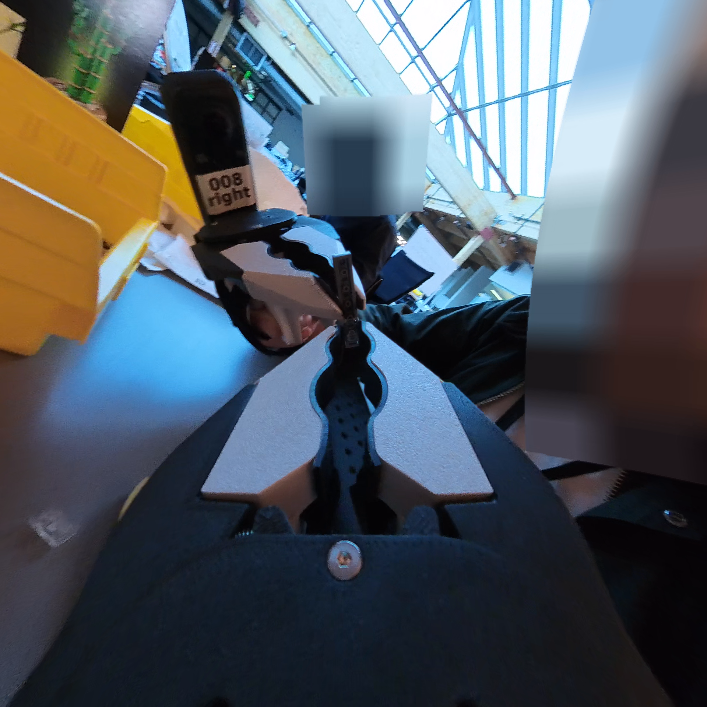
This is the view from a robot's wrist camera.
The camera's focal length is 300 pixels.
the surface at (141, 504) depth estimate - 62 mm
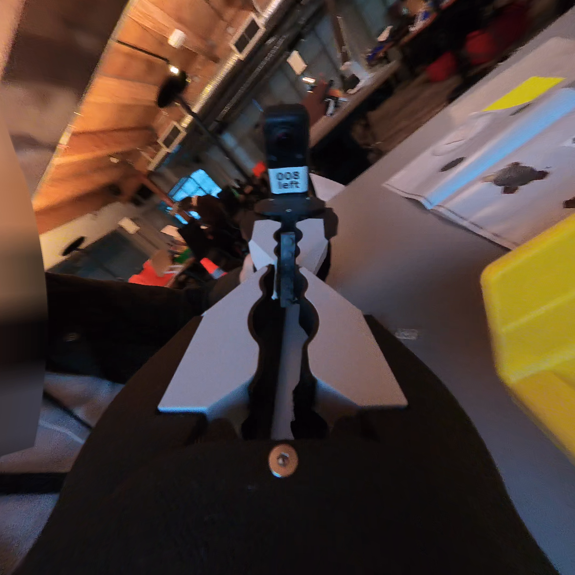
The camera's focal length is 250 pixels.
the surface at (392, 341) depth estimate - 83 mm
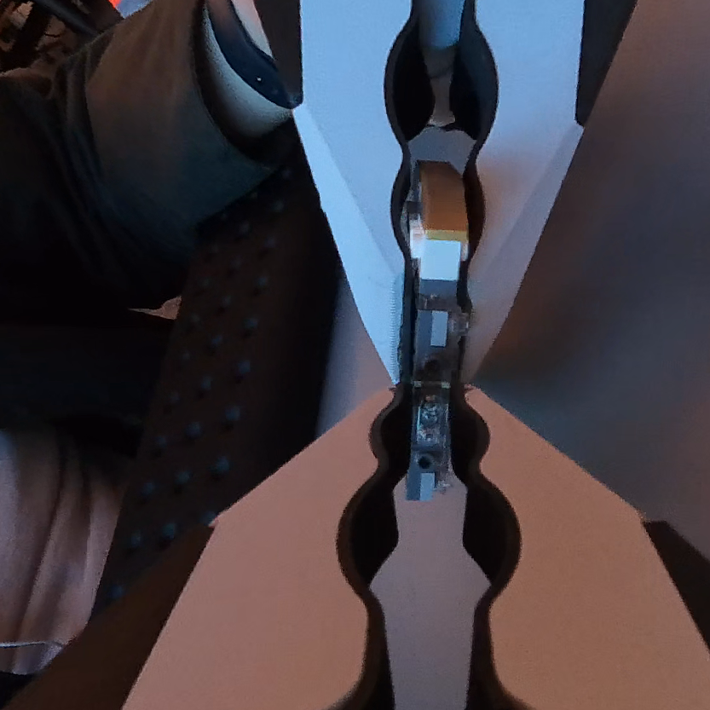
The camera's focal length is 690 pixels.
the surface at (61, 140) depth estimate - 410 mm
